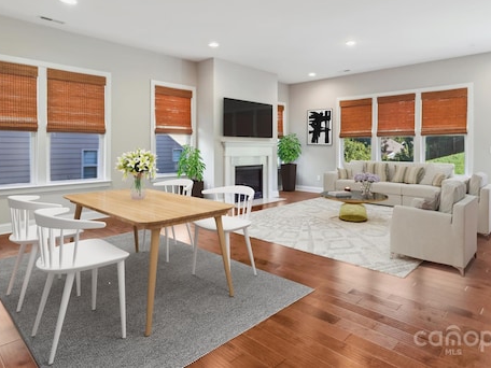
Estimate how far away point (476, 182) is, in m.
4.09
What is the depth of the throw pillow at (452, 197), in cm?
314.9
